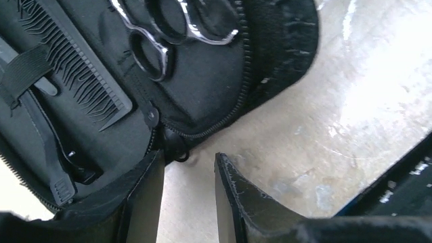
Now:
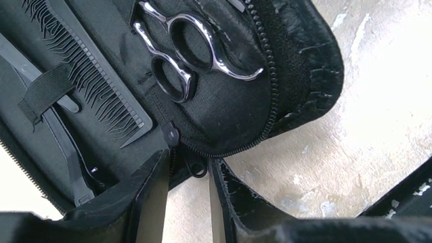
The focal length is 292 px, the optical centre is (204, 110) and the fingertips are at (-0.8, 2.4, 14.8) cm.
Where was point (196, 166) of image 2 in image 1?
[179, 149]
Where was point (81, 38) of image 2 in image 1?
[58, 18]
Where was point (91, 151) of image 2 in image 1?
[70, 135]
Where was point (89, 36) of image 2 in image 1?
[66, 15]
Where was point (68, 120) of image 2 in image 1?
[46, 104]
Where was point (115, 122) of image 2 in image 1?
[94, 105]
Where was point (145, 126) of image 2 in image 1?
[125, 108]
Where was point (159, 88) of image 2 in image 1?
[138, 67]
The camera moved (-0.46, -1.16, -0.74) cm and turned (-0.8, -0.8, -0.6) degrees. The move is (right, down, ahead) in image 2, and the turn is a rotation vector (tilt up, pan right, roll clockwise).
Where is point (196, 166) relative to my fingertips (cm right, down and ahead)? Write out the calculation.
Match in image 1: (179, 149)
Lens distortion: small
Corrected for the turn = (179, 149) rotated by (0.8, 0.8, 0.6) degrees = (183, 145)
Disparity in y = 145 - 166 = -21 px
Pixels from centre = 145 - 110 = 35 px
Depth = (focal length × move down - pixels from centre × move ahead) / disparity = (292 × (-1.16) - 35 × (-0.74)) / (-21) = (-338.72 - (-25.9)) / (-21) = -312.82 / (-21) = 14.9 cm
Right of the camera = (x - centre x) × depth / focal length = (196 - 204) × 14.9 / 292 = -0.4 cm
Down from the camera = (y - centre y) × depth / focal length = (166 - 110) × 14.9 / 292 = 2.9 cm
Offset = (right, down, depth) - fingertips = (-0.4, 2.9, 14.9) - (-0.8, 2.4, 14.8) = (0.4, 0.5, 0.1) cm
Between the fingers? yes
